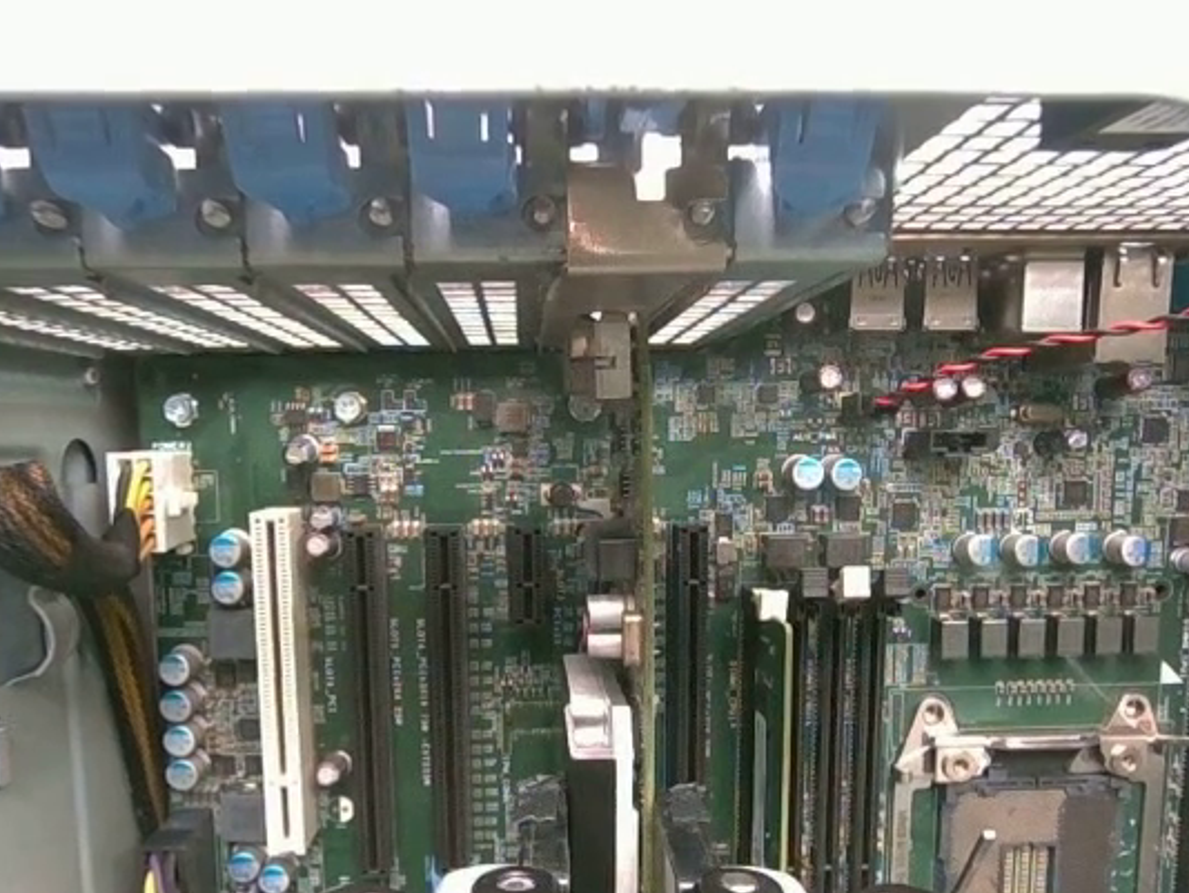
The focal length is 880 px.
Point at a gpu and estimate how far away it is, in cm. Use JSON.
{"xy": [602, 760], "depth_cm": 14.3}
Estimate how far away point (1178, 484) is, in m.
0.231
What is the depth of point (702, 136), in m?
0.109
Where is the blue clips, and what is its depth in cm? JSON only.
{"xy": [281, 168], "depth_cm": 9.8}
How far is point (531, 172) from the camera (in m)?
0.110
